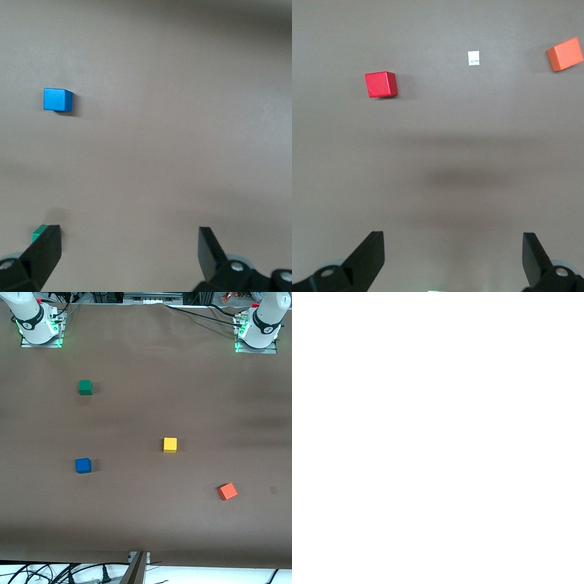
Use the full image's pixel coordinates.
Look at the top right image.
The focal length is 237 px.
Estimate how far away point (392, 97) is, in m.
0.540
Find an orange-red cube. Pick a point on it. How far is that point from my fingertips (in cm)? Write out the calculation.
Where the fingertips would meet: pixel (454, 237), depth ≈ 16.4 cm
Orange-red cube: pixel (564, 54), depth ≈ 47.4 cm
Ahead = object depth - fingertip depth = 47.4 - 16.4 = 31.0 cm
Right of the fingertips ≈ 20.4 cm
Down from the fingertips ≈ -25.3 cm
Straight-line distance = √(ahead² + right² + down²) = √(31.0² + 20.4² + (-25.3)²) = 44.9 cm
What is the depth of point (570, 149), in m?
0.566
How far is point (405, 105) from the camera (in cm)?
54.5
